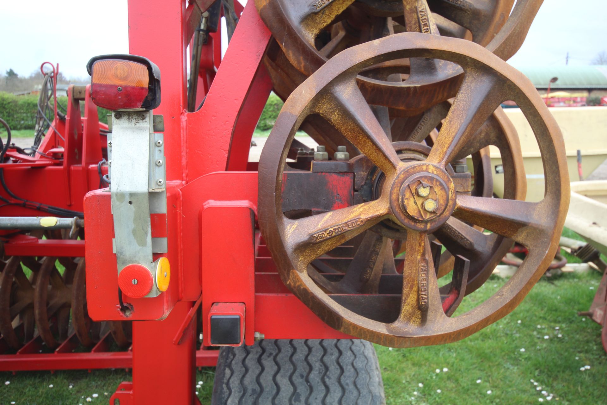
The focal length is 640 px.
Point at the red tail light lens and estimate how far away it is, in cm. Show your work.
Location: (119, 84)
Edges: (91, 79), (149, 89)
Size in the image = √((149 − 91)² + (89 − 79)²) = 59 px
True size ≈ 9.6 cm
Distance = focal length × true size ÷ size in the image = 640 × 9.6 ÷ 59 = 104.1 cm
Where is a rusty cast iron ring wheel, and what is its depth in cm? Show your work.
Location: (377, 147)
Edges: (339, 329), (489, 52)
Size in the image = √((489 − 339)² + (329 − 52)²) = 315 px
True size ≈ 55.9 cm
Distance = focal length × true size ÷ size in the image = 640 × 55.9 ÷ 315 = 113.6 cm
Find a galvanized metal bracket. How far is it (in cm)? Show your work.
Location: (136, 187)
Edges: (135, 113), (147, 295)
Size in the image = √((147 − 135)² + (295 − 113)²) = 182 px
True size ≈ 31.1 cm
Distance = focal length × true size ÷ size in the image = 640 × 31.1 ÷ 182 = 109.4 cm
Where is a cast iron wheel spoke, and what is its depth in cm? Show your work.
Location: (332, 228)
Edges: (288, 244), (388, 206)
Size in the image = √((388 − 288)² + (244 − 206)²) = 107 px
True size ≈ 18.9 cm
Distance = focal length × true size ÷ size in the image = 640 × 18.9 ÷ 107 = 113.0 cm
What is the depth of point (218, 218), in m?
1.189
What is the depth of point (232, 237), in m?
1.192
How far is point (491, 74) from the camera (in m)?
1.130
